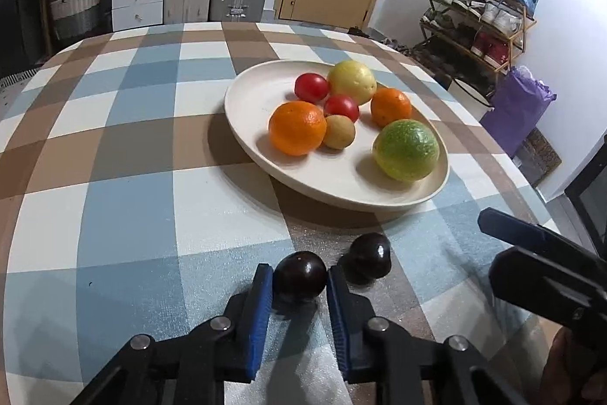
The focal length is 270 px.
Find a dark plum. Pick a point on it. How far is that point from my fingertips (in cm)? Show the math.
Where the fingertips would meet: at (299, 273), depth ~ 13.1 cm
Dark plum: at (301, 273), depth ~ 11.7 cm
Forward = object depth - fingertip depth = 11.7 - 13.1 = -1.4 cm
Right of the fingertips ~ 0.1 cm
Down from the fingertips ~ -0.4 cm
Straight-line distance = sqrt(forward**2 + right**2 + down**2) = sqrt((-1.4)**2 + 0.1**2 + (-0.4)**2) = 1.5 cm
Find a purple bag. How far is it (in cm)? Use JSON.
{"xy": [506, 126], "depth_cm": 101.1}
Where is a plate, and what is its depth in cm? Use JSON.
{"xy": [344, 179], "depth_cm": 19.2}
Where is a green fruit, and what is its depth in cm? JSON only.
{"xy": [407, 151], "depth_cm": 17.2}
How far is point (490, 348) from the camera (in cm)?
13.2
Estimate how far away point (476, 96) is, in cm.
108.3
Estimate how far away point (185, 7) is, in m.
1.196
